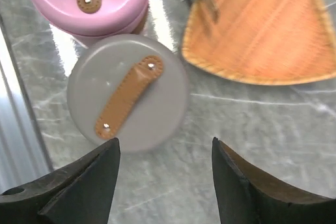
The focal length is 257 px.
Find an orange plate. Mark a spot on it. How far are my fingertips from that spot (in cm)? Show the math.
Where the fingertips would meet: at (164, 144), depth ≈ 14.9 cm
Orange plate: at (266, 31), depth ≈ 38.8 cm
Forward = object depth − fingertip depth = 38.8 − 14.9 = 23.9 cm
Right of the fingertips ≈ 14.7 cm
Down from the fingertips ≈ -14.4 cm
Total distance = √(forward² + right² + down²) = √(23.9² + 14.7² + (-14.4)²) = 31.5 cm
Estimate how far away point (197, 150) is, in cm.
39.8
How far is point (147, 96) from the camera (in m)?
0.22
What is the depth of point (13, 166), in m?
0.37
